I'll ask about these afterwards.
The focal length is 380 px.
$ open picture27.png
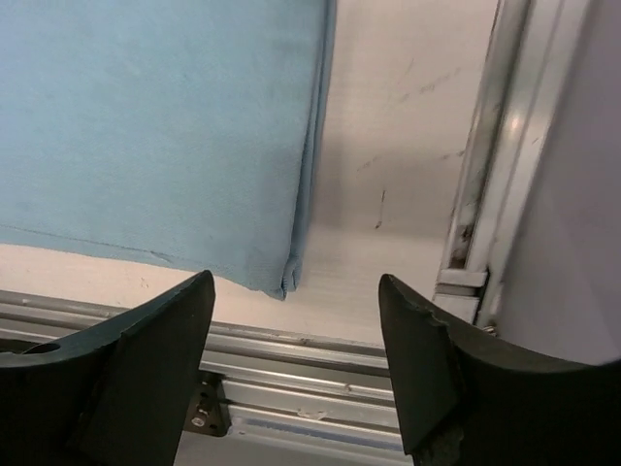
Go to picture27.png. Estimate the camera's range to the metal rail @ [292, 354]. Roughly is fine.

The z-distance from the camera to the metal rail @ [292, 354] is 25 cm.

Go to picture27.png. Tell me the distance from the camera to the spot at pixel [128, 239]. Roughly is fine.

Relative to the camera, the spot at pixel [128, 239] sits at a depth of 21 cm.

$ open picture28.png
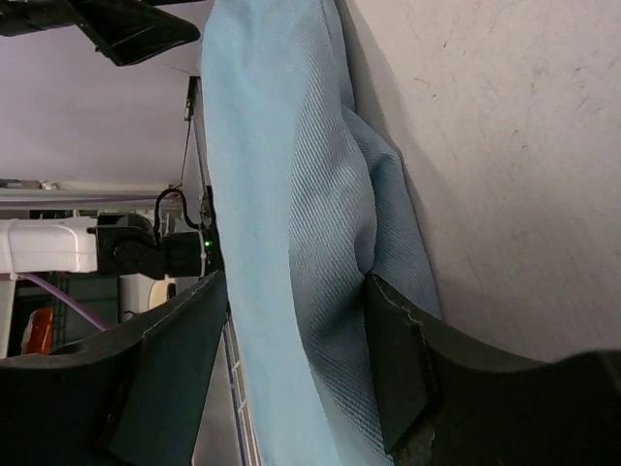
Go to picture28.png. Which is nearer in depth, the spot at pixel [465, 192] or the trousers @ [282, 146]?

Between the spot at pixel [465, 192] and the trousers @ [282, 146], the one more in the foreground is the spot at pixel [465, 192].

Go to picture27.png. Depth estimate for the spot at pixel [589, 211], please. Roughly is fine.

The picture puts the spot at pixel [589, 211] at a depth of 14 cm.

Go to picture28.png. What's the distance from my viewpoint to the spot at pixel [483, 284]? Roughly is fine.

Along the camera's viewing axis, the spot at pixel [483, 284] is 13 cm out.

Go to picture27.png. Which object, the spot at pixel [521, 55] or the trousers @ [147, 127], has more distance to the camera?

Of the spot at pixel [521, 55] and the trousers @ [147, 127], the one with the larger depth is the trousers @ [147, 127].

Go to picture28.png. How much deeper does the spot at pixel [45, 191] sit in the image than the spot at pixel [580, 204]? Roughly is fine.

With the spot at pixel [580, 204] set to zero depth, the spot at pixel [45, 191] sits at 68 cm.

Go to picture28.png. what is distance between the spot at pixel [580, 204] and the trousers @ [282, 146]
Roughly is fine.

The actual distance between the spot at pixel [580, 204] and the trousers @ [282, 146] is close to 20 cm.

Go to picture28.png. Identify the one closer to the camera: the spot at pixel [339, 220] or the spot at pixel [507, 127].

Of the spot at pixel [339, 220] and the spot at pixel [507, 127], the shallower in depth is the spot at pixel [507, 127].

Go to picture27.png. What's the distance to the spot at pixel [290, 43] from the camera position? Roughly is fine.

The spot at pixel [290, 43] sits 14 cm from the camera.

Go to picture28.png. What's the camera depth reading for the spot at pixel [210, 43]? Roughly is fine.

The camera sees the spot at pixel [210, 43] at a depth of 32 cm.

